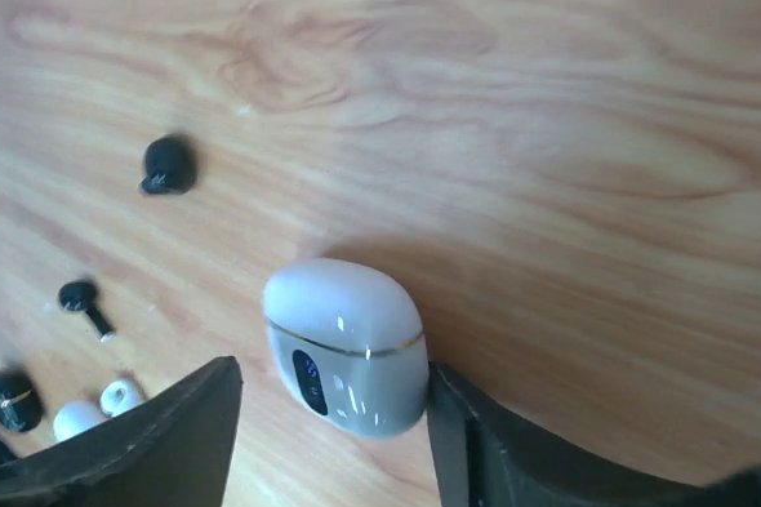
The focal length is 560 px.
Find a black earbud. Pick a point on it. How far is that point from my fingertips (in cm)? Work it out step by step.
Where the fingertips would meet: pixel (336, 372), depth: about 14.9 cm
Black earbud: pixel (168, 156), depth: about 17.4 cm
Ahead = object depth - fingertip depth = 17.4 - 14.9 = 2.5 cm
Right of the fingertips: about -5.4 cm
Down from the fingertips: about -6.5 cm
Total distance = sqrt(ahead^2 + right^2 + down^2) = sqrt(2.5^2 + (-5.4)^2 + (-6.5)^2) = 8.8 cm
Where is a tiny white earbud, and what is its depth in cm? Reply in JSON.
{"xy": [123, 386], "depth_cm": 27.2}
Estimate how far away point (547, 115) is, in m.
0.108
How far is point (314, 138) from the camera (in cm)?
14.6
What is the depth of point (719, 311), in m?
0.103
